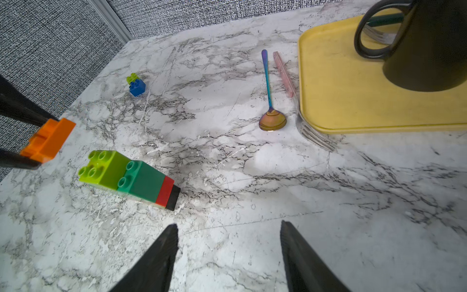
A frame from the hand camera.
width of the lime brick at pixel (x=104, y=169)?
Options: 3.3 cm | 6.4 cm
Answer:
3.3 cm
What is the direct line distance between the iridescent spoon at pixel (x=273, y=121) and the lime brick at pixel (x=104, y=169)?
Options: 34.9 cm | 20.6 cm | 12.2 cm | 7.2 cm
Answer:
20.6 cm
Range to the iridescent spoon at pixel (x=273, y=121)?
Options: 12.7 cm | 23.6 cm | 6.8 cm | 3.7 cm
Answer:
23.6 cm
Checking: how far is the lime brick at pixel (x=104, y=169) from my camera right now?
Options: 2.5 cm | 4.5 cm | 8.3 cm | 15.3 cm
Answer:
15.3 cm
